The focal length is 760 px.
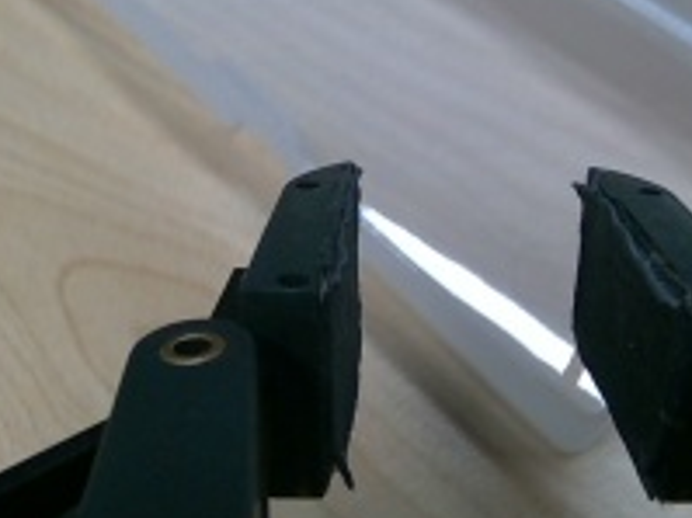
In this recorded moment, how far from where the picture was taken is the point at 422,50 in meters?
0.168

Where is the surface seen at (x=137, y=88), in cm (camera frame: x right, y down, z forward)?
(-4.6, -3.8, 17.0)

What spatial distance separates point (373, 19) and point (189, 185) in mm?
59

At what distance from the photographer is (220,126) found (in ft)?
0.534

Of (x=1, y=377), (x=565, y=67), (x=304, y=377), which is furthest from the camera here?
(x=565, y=67)

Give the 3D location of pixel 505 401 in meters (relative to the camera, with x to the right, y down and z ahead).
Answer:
(0.027, 0.024, 0.128)

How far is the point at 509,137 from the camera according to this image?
0.505 feet

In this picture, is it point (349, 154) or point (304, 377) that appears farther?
point (349, 154)

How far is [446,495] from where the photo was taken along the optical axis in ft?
0.400

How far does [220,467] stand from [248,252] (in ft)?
0.299

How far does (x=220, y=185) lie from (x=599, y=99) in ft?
0.268

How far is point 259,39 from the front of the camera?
174 mm

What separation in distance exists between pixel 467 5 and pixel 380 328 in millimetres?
84

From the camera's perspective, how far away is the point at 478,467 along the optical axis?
0.123m

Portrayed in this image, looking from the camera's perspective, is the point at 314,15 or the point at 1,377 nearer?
the point at 1,377

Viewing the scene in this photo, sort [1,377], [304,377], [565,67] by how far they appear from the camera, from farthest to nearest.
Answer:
[565,67] > [1,377] > [304,377]

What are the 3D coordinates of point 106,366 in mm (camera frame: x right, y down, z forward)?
(-42, 19, 139)

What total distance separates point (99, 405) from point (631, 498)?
8.9 cm

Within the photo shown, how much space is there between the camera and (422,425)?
0.128 meters

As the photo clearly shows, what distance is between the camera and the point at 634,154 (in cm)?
14.9

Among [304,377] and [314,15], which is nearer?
[304,377]

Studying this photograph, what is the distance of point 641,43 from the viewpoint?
6.41 inches
